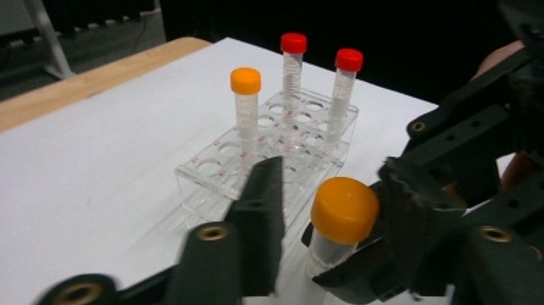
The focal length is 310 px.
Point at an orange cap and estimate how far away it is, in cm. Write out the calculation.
Location: (344, 210)
Edges: (329, 239), (358, 181)
Size in the image = √((358 − 329)² + (239 − 181)²) = 65 px
Real size ≈ 2.2 cm
Depth = focal length × real size ÷ size in the image = 310 × 2.2 ÷ 65 = 10.5 cm
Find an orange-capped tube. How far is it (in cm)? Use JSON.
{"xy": [245, 101], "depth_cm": 22.0}
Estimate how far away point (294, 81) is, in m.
0.283
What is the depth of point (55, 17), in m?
1.782
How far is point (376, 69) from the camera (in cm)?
89.1
